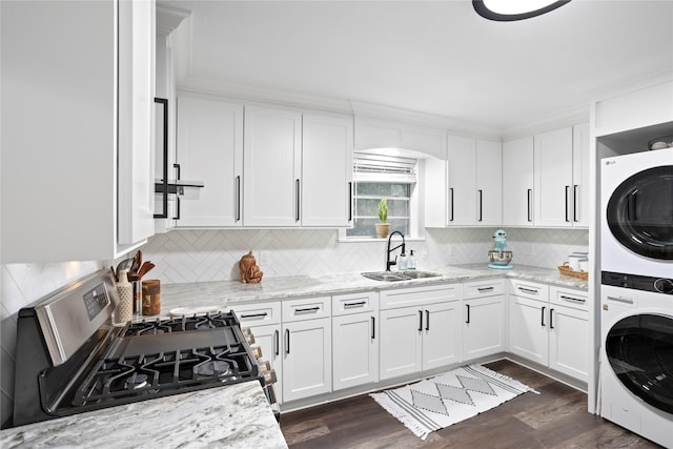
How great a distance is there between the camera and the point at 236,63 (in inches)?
91.8

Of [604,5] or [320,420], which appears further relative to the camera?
[320,420]

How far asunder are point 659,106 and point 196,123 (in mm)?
3204

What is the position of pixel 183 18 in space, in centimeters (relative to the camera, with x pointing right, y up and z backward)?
(-75, 101, -172)

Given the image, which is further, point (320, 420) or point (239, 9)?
point (320, 420)

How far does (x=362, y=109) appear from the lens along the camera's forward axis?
313cm

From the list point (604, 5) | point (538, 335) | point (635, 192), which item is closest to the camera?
point (604, 5)

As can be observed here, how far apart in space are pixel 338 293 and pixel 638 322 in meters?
1.95

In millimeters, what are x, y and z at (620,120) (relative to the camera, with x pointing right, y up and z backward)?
(2008, 735, -2480)

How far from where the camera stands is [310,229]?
3.29 metres

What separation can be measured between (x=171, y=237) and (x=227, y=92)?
1222 millimetres

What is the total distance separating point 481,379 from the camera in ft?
10.1

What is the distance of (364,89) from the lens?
2785mm

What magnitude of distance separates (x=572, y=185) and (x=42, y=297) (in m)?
3.84

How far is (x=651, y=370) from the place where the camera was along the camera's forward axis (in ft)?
7.02

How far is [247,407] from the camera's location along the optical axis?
0.89 m

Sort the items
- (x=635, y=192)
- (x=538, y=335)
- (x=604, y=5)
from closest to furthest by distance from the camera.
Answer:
1. (x=604, y=5)
2. (x=635, y=192)
3. (x=538, y=335)

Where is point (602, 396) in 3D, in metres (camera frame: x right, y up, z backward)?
(1.86, -1.21, -2.46)

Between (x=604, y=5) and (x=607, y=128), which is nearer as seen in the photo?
(x=604, y=5)

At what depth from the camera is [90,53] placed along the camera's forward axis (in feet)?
1.65

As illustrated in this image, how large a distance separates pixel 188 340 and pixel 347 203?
76.9 inches

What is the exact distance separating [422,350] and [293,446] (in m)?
1.36

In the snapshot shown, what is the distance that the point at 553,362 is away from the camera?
3.08 m
